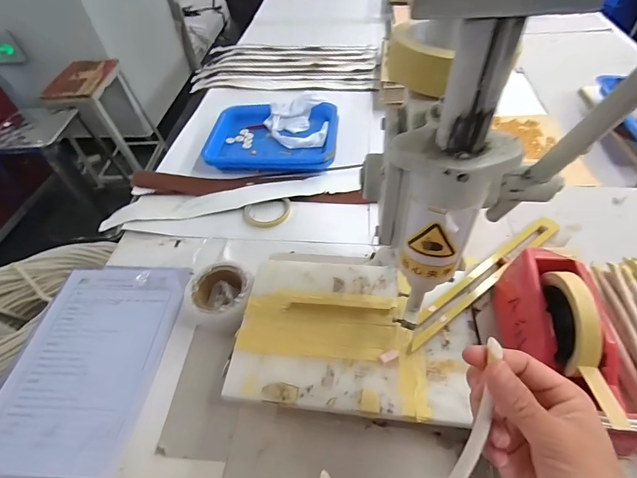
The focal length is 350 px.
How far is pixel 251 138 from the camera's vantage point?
2.606ft

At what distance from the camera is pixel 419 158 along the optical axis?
23.9cm

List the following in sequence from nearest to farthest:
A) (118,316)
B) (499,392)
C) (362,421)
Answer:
(499,392) < (362,421) < (118,316)

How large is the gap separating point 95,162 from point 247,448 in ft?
5.48

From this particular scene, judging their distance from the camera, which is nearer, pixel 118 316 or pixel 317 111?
pixel 118 316

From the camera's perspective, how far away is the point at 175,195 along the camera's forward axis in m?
0.70

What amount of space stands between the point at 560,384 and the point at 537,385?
15mm

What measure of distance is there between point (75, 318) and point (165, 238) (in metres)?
0.19

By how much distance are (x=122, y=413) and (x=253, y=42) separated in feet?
3.64

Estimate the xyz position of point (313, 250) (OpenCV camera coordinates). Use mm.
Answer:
(-8, 21, 614)

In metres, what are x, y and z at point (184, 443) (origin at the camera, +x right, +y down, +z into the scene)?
(-0.162, 0.247, 0.421)

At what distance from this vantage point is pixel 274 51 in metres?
1.11

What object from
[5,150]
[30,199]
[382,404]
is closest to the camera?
[382,404]

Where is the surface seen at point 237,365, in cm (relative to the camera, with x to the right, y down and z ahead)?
(-9.7, 15.2, 42.0)

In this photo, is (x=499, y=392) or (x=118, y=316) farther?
(x=118, y=316)

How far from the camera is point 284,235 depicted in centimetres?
63.7

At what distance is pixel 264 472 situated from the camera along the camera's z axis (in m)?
0.41

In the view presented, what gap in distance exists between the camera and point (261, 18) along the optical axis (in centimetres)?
121.1

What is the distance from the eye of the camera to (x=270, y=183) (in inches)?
27.89

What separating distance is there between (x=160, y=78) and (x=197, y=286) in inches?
68.42

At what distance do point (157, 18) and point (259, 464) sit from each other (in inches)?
84.20

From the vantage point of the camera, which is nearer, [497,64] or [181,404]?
[497,64]

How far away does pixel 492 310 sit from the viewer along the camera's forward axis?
446 mm
